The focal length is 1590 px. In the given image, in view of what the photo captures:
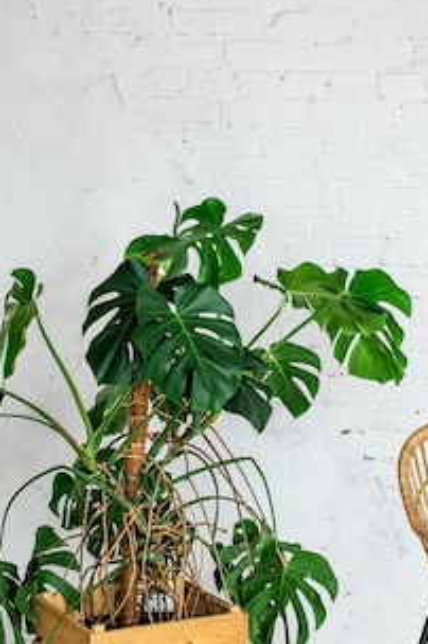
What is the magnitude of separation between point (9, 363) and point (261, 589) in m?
0.72

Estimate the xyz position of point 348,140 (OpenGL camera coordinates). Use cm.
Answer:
(34, 45, -399)

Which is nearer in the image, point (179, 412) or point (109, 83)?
point (179, 412)

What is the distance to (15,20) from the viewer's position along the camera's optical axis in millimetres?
3987

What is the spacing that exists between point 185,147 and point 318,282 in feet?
2.51

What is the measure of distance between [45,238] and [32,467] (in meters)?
0.58

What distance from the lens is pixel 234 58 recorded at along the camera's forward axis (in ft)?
13.1

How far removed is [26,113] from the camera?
4007mm

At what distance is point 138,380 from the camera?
3136 mm

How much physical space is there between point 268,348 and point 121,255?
56cm

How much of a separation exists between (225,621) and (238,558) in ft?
0.57

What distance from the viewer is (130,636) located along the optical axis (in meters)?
3.20

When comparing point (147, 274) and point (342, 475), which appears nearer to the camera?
point (147, 274)

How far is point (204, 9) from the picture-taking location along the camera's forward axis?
397 cm

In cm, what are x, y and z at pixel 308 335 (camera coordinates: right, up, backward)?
(24, -3, -398)

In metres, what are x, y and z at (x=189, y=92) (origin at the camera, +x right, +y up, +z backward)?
(-0.06, 0.57, -3.99)

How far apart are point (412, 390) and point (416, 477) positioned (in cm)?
50

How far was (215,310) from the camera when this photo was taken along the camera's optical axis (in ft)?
10.3

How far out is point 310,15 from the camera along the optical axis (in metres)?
3.96

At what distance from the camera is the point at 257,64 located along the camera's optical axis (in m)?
3.98

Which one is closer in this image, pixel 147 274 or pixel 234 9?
pixel 147 274
